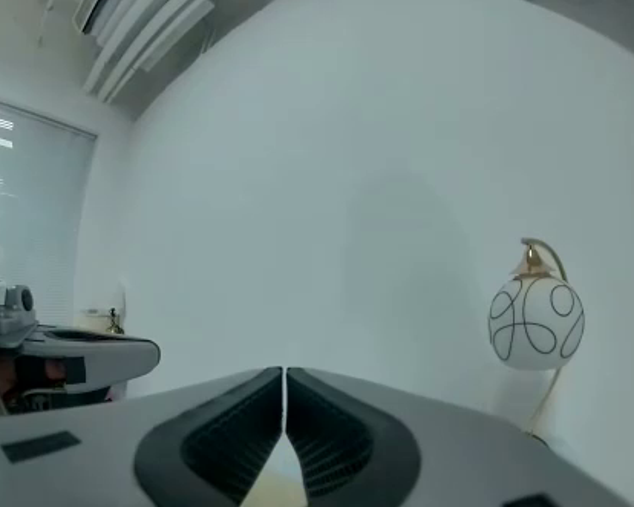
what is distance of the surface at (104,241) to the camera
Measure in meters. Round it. 1.34 m
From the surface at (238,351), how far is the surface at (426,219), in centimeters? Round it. 68 cm
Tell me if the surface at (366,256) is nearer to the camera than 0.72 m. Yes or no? yes
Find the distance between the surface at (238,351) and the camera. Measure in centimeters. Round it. 71 cm
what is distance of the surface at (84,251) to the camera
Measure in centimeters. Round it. 122 cm
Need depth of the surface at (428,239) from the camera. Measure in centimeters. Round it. 50 cm
